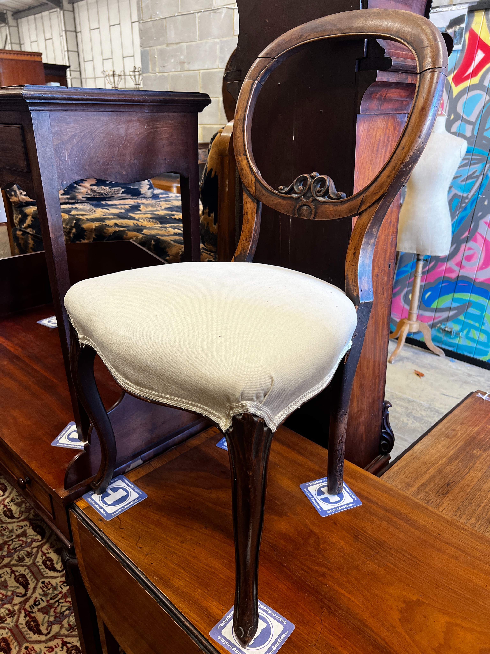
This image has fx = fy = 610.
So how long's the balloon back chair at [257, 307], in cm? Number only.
87.6
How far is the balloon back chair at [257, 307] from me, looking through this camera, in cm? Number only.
81.3
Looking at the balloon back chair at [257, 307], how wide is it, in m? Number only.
0.386
